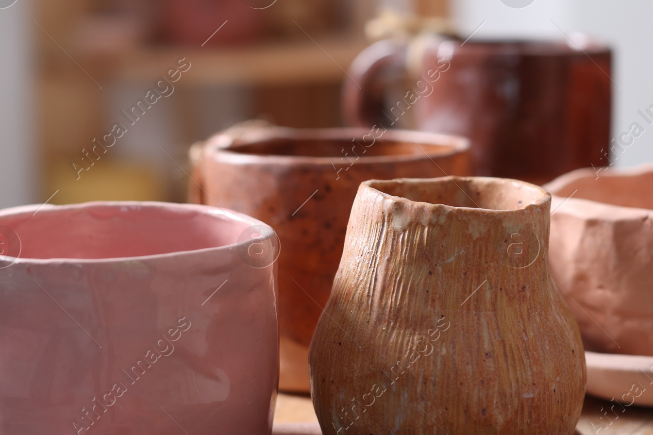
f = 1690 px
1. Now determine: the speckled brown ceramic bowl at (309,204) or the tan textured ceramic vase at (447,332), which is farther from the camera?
speckled brown ceramic bowl
